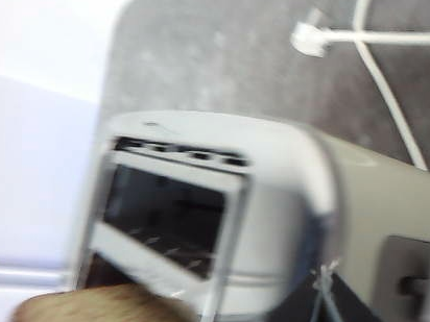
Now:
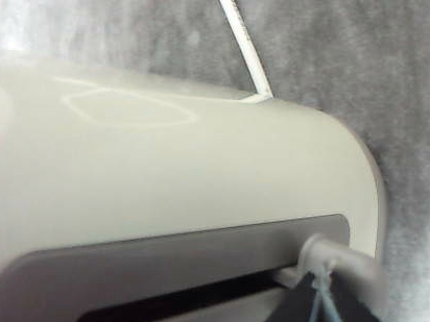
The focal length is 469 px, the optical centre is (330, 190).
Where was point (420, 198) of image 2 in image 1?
out of view
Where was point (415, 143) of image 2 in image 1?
out of view
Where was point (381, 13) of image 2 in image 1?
out of view
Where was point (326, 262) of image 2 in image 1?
moved
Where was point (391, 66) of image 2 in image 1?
out of view
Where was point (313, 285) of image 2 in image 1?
on the gripper
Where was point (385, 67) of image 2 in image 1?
out of view
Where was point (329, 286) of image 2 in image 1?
on the gripper
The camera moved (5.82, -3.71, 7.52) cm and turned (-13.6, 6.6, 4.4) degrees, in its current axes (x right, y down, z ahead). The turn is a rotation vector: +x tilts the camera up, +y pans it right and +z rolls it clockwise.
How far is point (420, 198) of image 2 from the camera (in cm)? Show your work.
In image 1: out of view, so can't triangulate
Estimated depth ≈ 19.5 cm
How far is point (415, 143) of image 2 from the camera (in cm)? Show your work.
In image 1: out of view, so can't triangulate
Estimated depth ≈ 19.4 cm
